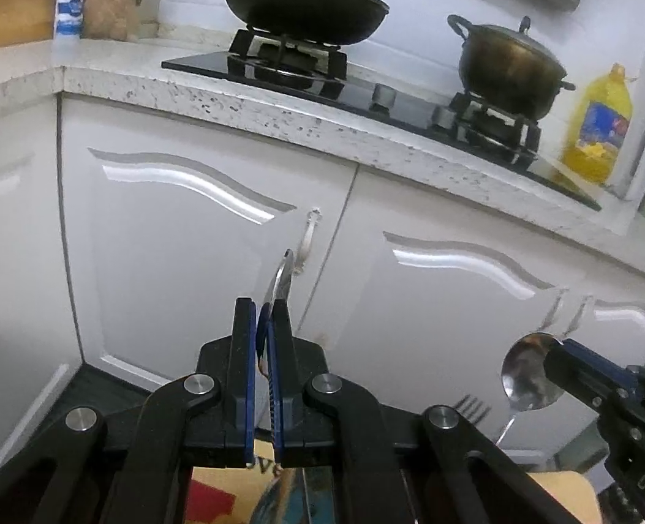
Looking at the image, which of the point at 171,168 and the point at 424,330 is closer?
the point at 171,168

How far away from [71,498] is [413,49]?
1.055 metres

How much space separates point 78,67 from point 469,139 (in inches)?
23.27

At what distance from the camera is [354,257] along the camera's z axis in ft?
1.787

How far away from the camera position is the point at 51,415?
0.653 m

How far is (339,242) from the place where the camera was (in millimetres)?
533

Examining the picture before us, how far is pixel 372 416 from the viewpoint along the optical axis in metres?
0.075

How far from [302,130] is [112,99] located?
0.274 m

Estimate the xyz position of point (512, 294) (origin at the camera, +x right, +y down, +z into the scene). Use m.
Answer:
(0.312, 0.059, 0.562)

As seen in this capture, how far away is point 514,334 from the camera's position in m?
0.609

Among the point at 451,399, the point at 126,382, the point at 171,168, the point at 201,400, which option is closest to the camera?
the point at 201,400

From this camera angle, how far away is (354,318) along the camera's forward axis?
0.608m

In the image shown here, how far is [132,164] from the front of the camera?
48.5cm

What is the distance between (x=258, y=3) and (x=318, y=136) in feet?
1.002

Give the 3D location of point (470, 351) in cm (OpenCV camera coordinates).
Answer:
(26.9, 16.3, 63.4)

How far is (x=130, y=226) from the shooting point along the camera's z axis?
1.785 ft

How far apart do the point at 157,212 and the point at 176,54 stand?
0.309 metres

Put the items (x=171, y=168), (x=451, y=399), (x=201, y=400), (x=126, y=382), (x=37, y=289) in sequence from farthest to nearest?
(x=126, y=382) → (x=451, y=399) → (x=37, y=289) → (x=171, y=168) → (x=201, y=400)

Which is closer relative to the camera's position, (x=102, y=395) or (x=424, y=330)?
(x=424, y=330)

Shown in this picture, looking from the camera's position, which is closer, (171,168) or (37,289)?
(171,168)

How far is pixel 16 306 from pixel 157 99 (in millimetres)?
418

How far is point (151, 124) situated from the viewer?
1.467 ft

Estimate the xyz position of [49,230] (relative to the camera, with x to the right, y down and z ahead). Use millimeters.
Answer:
(-461, -44, 518)
